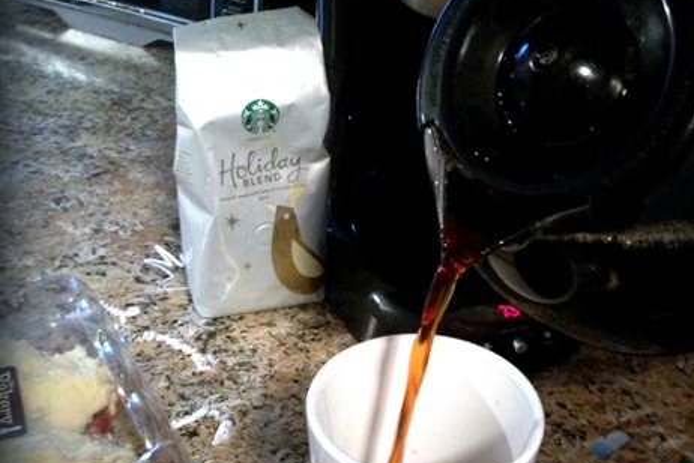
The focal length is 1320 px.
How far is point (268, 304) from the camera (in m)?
0.924
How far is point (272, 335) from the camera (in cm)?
90.6
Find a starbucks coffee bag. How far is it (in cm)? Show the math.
Location: (253, 161)
Edge pixels: (250, 14), (253, 308)
Size in pixels = √((253 − 250)² + (308 − 14)²) = 294 px
Physical size ≈ 19.5 cm
Distance from the camera = focal length × physical size / size in pixels = 1320 × 19.5 / 294 = 87.6 cm
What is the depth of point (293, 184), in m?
0.889
